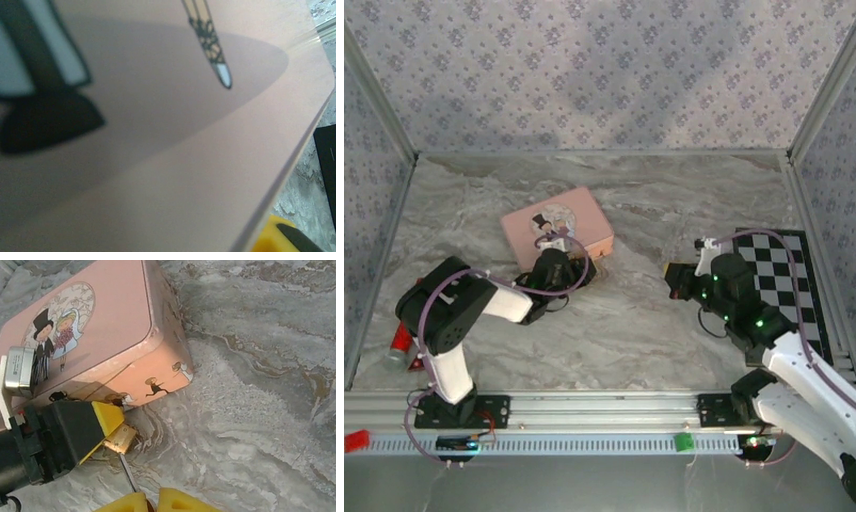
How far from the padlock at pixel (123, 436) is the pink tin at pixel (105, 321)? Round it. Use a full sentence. Measured point to point, the pink tin at pixel (105, 321) and the padlock at pixel (123, 436) are 12 cm apart.
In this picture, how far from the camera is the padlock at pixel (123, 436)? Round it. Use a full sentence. Measured from the camera, the padlock at pixel (123, 436) is 32 cm away.
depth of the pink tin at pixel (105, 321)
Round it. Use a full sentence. In this image, the depth of the pink tin at pixel (105, 321) is roughly 32 cm.
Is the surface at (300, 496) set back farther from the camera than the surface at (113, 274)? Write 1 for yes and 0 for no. 0
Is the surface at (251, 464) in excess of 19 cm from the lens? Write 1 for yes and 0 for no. 1
